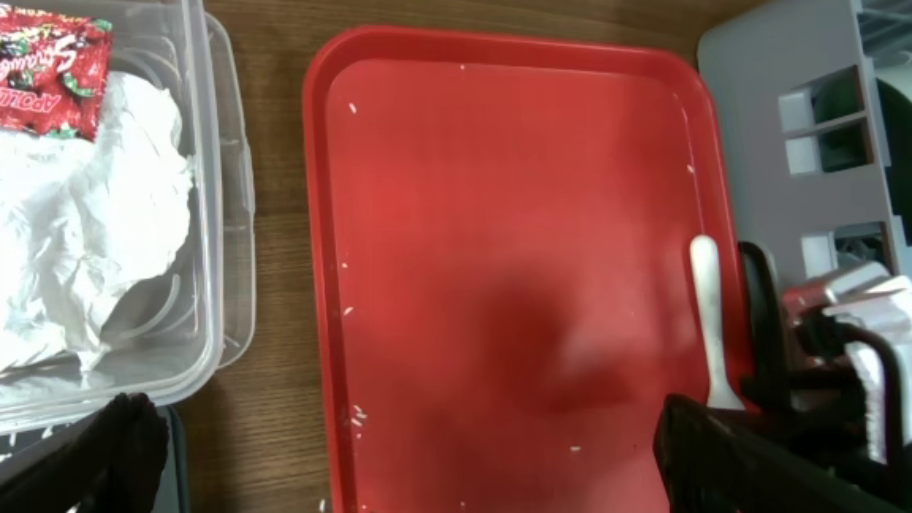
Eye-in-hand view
Prompt: Under 20 cm from my fingertips to the red wrapper?
1: Yes
2: No
Response: 2: No

